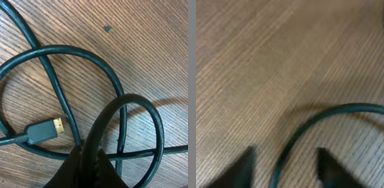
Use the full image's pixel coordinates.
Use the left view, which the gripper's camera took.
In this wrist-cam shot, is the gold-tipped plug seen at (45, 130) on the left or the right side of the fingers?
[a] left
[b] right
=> a
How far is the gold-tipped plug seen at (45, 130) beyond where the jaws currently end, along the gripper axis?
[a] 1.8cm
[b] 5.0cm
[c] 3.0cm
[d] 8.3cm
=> c
